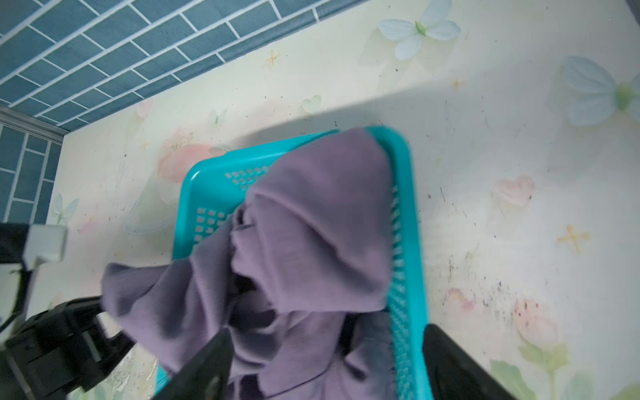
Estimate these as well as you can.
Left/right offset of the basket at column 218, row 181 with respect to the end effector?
135 millimeters to the left
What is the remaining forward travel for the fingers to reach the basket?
Approx. 216 millimeters
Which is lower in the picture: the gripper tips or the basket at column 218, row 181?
The gripper tips
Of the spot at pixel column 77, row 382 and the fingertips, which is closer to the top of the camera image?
The fingertips
